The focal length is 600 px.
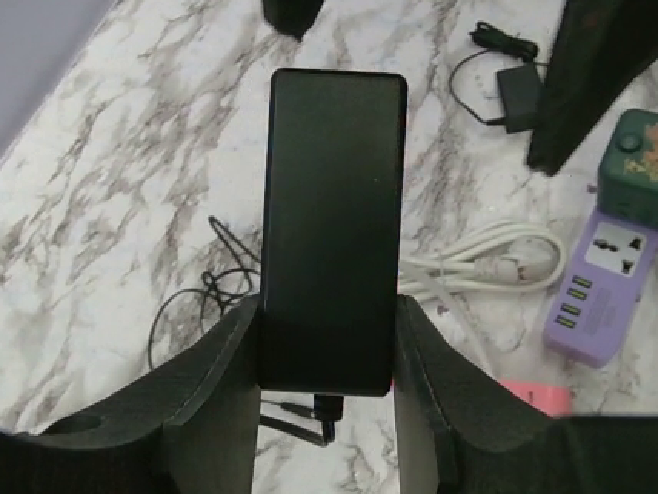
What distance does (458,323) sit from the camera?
0.459 metres

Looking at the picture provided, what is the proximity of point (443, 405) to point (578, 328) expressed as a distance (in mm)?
360

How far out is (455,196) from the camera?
1.632 feet

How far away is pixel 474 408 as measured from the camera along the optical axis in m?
0.080

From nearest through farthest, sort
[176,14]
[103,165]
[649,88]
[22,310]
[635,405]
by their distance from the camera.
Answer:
[635,405] → [649,88] → [22,310] → [103,165] → [176,14]

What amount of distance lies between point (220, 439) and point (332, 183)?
0.187ft

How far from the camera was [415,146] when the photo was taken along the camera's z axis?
52.5 centimetres

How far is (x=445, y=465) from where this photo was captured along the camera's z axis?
0.064 m

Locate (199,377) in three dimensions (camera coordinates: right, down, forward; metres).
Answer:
(-0.020, 0.020, 0.094)

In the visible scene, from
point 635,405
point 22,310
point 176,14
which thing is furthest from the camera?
point 176,14

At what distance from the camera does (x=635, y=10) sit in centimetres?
10.8

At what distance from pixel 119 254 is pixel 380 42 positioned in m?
0.320

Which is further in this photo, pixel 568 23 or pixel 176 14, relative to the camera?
pixel 176 14

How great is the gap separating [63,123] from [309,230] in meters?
0.610

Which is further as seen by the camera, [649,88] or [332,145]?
[649,88]

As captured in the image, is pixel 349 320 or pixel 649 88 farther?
pixel 649 88

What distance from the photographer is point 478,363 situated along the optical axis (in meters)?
0.442

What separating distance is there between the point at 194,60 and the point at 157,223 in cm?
18.7

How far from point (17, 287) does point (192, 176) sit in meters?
0.200

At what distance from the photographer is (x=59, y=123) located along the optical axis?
0.657m

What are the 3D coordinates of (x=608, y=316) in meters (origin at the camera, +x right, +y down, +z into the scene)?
(0.190, 0.047, 0.402)

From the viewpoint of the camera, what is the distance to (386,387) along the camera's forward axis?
0.131m

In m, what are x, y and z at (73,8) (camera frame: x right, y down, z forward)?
(-0.287, -0.268, 0.679)
